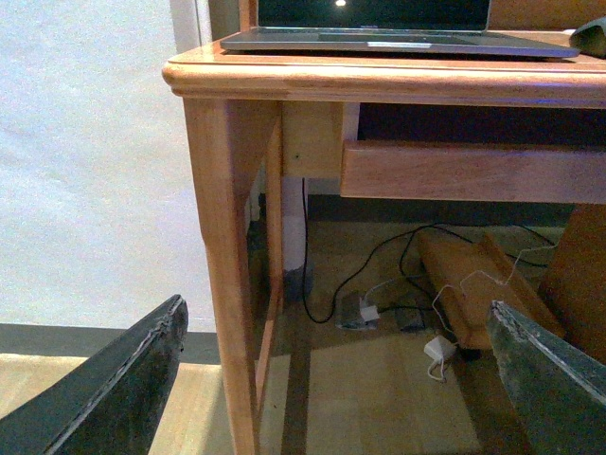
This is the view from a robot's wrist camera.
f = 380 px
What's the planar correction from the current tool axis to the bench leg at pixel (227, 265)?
Move the gripper 8.9 cm to the left and 16.5 cm down.
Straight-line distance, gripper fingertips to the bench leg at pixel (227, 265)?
Distance from the fingertips to the bench leg at pixel (227, 265): 31.9 cm.
